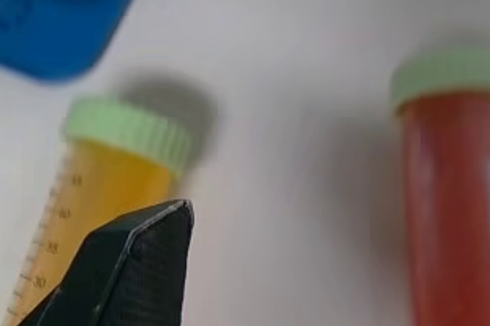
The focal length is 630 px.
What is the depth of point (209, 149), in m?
0.18
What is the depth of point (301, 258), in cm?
17.9
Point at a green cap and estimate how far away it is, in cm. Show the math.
Location: (109, 122)
Opposite edges: (70, 113), (191, 152)
Apparent size = sqrt((191 - 70)^2 + (152 - 113)^2) = 127 px
Actual size: about 3.4 cm
Depth = focal length * actual size / apparent size = 630 * 3.4 / 127 = 16.9 cm
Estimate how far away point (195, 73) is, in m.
0.19
